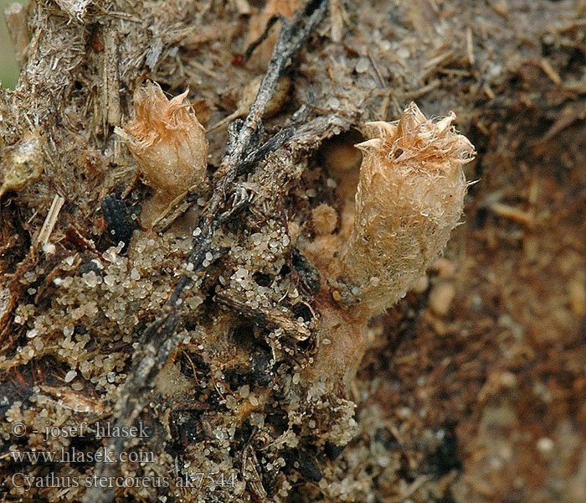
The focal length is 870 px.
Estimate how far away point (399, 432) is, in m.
0.049
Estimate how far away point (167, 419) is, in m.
0.037
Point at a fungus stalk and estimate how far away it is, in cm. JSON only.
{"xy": [393, 226], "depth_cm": 3.7}
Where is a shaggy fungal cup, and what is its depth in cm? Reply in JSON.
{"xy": [165, 146], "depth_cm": 3.7}
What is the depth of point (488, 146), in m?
0.049
